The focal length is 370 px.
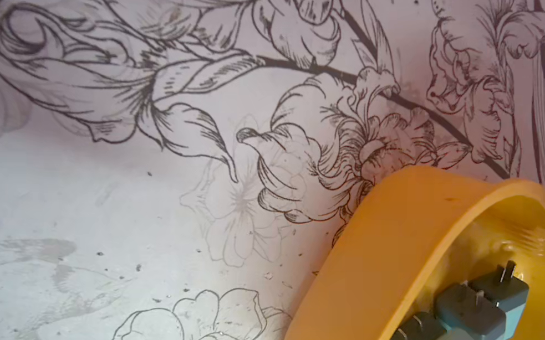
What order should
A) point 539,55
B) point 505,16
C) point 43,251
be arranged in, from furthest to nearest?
point 539,55 → point 505,16 → point 43,251

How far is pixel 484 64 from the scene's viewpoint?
8.00 inches

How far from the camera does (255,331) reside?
0.620 feet

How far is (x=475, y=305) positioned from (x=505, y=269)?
5.1cm

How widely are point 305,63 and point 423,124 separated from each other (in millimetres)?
78

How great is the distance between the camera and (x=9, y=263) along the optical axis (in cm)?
13.9

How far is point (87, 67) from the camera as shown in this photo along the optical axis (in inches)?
5.27

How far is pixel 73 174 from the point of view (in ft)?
0.46

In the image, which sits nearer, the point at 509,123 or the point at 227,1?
the point at 227,1

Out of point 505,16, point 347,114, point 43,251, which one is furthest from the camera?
point 505,16

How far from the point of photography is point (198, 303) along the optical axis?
0.17m

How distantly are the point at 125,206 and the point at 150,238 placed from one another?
0.02 meters

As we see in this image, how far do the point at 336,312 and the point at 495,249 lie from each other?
164 mm

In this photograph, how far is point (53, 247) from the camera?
0.14 meters

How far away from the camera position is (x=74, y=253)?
14.6 centimetres

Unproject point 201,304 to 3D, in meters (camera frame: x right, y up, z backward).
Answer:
(-0.032, -0.059, -0.172)

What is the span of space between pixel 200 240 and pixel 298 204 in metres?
0.05

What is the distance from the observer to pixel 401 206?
0.530 feet

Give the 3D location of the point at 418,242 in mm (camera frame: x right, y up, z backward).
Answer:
(58, -27, -140)

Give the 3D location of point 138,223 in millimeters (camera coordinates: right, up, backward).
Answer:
(-50, -20, -152)

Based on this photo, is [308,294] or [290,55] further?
[308,294]

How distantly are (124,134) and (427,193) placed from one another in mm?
120

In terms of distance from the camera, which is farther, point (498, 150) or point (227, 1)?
point (498, 150)
